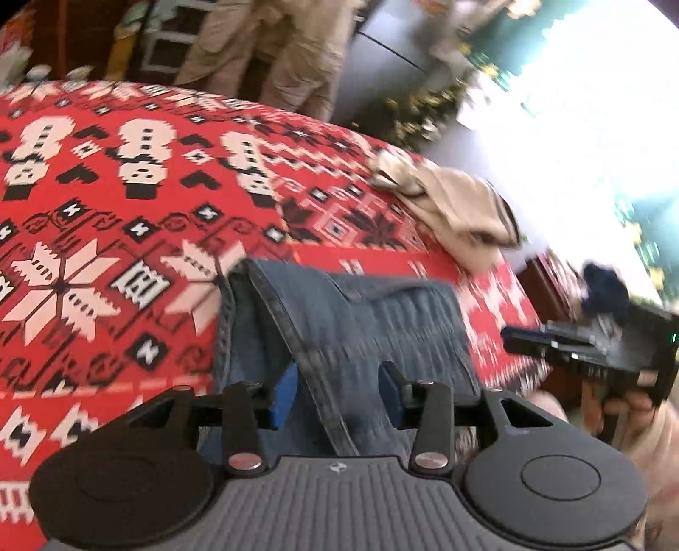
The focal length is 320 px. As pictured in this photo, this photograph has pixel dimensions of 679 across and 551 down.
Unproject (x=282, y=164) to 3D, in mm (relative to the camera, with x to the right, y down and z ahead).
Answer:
(-73, -170, 376)

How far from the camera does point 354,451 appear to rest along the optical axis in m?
0.191

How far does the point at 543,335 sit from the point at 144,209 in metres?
0.405

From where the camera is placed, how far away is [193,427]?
0.075 m

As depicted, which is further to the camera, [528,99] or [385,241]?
[528,99]

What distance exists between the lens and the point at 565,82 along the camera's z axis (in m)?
0.804

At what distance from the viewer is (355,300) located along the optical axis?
0.266 m

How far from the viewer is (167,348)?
0.189 metres

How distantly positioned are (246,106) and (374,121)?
4.457 feet

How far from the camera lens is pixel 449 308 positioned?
34.3 centimetres

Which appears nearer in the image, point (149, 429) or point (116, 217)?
point (149, 429)

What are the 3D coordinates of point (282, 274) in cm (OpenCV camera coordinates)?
(-4.3, -1.7, 23.7)

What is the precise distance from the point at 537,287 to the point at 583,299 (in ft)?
0.573

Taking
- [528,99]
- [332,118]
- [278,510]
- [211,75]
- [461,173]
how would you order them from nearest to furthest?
[278,510] < [461,173] < [211,75] < [528,99] < [332,118]

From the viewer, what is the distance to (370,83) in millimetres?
1422

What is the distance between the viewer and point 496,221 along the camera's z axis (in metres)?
0.418

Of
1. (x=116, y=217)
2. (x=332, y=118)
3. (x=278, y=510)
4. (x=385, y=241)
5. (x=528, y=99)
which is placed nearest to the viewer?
(x=278, y=510)

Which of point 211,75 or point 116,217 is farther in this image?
point 211,75

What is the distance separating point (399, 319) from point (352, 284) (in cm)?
5.4

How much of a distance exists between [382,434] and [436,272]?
0.280 metres

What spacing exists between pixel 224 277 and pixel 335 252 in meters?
0.133

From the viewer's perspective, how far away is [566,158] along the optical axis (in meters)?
0.907

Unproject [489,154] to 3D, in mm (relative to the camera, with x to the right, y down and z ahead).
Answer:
(714, -674, 1274)
